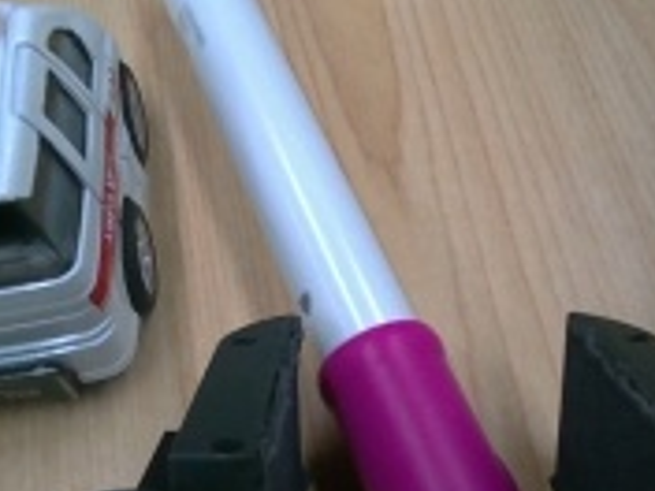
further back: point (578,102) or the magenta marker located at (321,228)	Point (578,102)
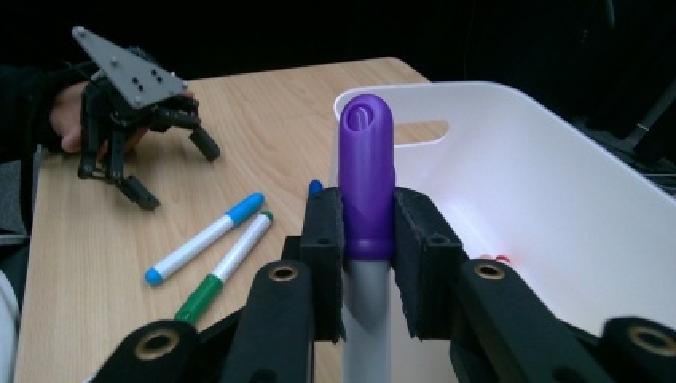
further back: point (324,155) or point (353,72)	Point (353,72)
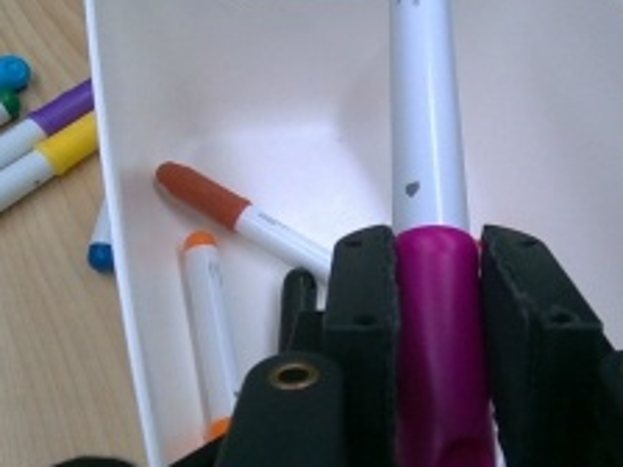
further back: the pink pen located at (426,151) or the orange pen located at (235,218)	The orange pen
